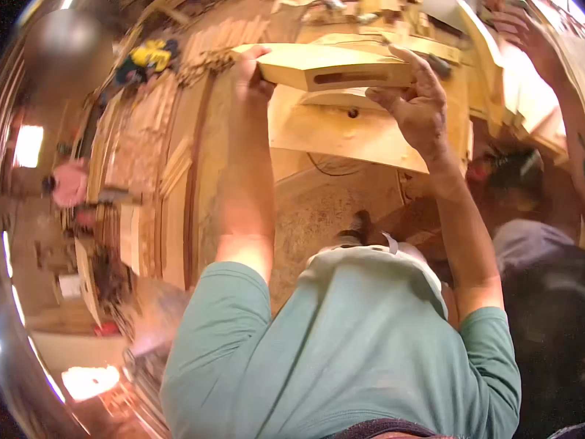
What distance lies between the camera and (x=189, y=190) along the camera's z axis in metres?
1.858

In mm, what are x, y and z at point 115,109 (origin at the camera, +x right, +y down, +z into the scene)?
(-2254, -1386, 1924)

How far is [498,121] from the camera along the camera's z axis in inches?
15.39

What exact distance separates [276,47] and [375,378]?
48.3 centimetres

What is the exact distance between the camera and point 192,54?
1.777 metres

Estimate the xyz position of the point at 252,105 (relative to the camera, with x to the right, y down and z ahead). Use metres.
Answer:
(-0.061, -0.170, 0.302)

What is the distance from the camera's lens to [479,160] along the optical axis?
0.769 m

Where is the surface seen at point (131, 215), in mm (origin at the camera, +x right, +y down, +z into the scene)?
(-1700, -49, 1924)

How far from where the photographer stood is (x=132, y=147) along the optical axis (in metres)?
1.677

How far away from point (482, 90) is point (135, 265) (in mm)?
2751

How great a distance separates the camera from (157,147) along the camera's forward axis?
193.7cm

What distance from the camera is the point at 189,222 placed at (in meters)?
1.811

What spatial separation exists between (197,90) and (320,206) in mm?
1754

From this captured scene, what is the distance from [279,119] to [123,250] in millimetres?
2439

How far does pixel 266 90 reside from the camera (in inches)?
12.46

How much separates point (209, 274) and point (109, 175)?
2.174 meters

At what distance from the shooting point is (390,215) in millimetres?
1301
